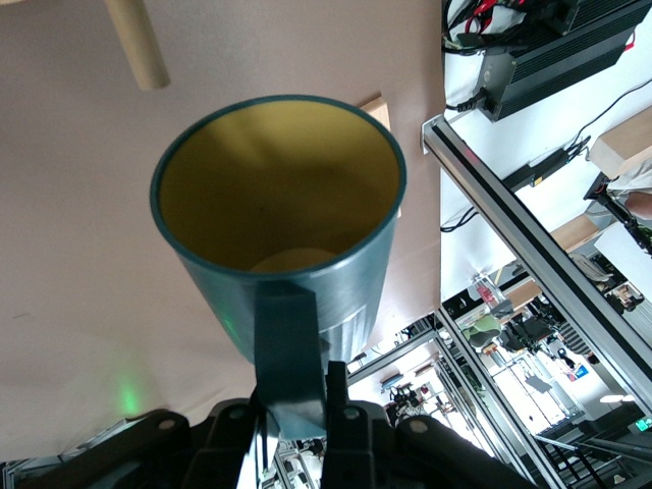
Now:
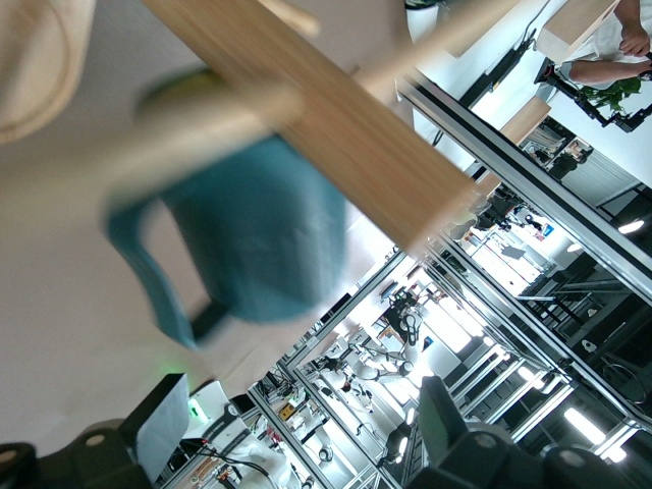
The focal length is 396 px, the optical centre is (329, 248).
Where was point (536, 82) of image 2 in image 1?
[586, 198]
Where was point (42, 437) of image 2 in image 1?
out of view
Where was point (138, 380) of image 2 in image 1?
[73, 373]
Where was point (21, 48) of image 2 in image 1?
out of view
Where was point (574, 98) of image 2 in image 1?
[624, 222]
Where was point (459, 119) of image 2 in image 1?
[481, 178]
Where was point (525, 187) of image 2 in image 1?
[538, 264]
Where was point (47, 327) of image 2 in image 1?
out of view
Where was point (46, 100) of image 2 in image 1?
out of view
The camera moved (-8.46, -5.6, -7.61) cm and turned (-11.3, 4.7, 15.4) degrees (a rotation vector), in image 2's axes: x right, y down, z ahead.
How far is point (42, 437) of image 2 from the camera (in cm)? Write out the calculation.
Match in image 1: out of view, so can't triangulate
Depth ≈ 69.8 cm
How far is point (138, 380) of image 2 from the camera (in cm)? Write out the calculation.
Match in image 1: (73, 373)
Lens distortion: small
Corrected for the turn = (73, 373) rotated by (11.3, -4.7, -15.4) degrees = (74, 363)
Disparity in x = 74 − 138 = -64 px
Pixels from centre = 74 − 329 = -255 px
Depth = (focal length × move right − pixels from centre × move ahead) ÷ disparity = (396 × (-8.46) − (-255) × (-7.61)) ÷ (-64) = (-3350.16 − 1940.55) ÷ (-64) = -5290.71 ÷ (-64) = 82.7 cm
